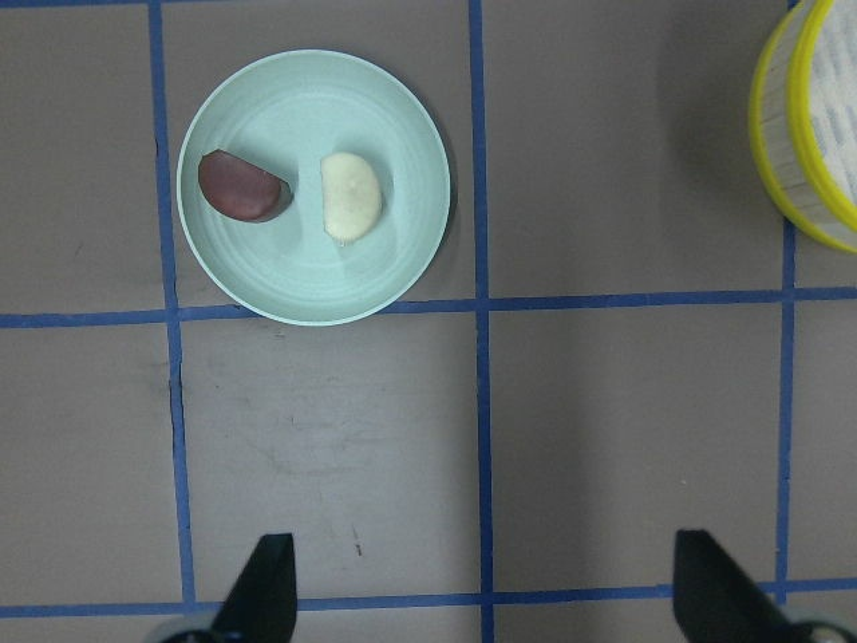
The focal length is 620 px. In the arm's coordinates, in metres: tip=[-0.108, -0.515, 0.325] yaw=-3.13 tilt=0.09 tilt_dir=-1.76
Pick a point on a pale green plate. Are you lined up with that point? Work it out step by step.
Pale green plate: pixel (292, 107)
Going straight down, the gripper lands at: (444, 385)
Error right in the image ~ -0.111 m
Error up in the image ~ 0.214 m
Image right, in the arm's axes = (cos(yaw), sin(yaw)) = (cos(-3.13), sin(-3.13)) = (-1.000, -0.012)
Image up, in the arm's axes = (-sin(yaw), cos(yaw)) = (0.012, -1.000)
Move = error right * image right + error up * image up = -0.111 * (-1.000, -0.012) + 0.214 * (0.012, -1.000) = (0.114, -0.213) m
New position = tip + move = (-0.108, -0.515) + (0.114, -0.213) = (0.006, -0.728) m
Length of the move = sqrt(0.114**2 + (-0.213)**2) = 0.242 m
Lined up (within 0.02 m)? 0.242 >= 0.02, so no
